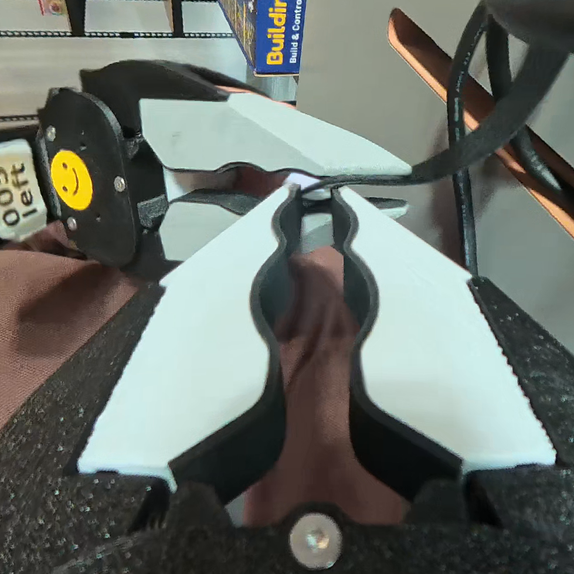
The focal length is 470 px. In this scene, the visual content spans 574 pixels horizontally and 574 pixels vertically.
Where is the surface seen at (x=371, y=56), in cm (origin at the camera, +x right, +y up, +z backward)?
(5.6, 15.1, -28.8)

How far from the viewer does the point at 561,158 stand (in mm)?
160

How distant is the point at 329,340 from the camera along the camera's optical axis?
29.2cm

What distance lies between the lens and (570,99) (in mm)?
152

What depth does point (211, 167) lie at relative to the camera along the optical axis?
16.8cm

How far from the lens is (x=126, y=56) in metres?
2.927

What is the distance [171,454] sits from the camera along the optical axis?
68mm

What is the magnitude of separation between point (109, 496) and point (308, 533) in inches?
1.02

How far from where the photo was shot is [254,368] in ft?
0.261

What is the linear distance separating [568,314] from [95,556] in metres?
0.174

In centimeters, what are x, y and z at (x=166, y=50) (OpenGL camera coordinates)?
(-74.5, 151.7, -290.5)

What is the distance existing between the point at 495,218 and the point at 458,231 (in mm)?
30

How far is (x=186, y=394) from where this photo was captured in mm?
76

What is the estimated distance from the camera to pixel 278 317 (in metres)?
0.291

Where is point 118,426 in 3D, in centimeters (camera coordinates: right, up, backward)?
(-2.4, -1.9, -7.3)
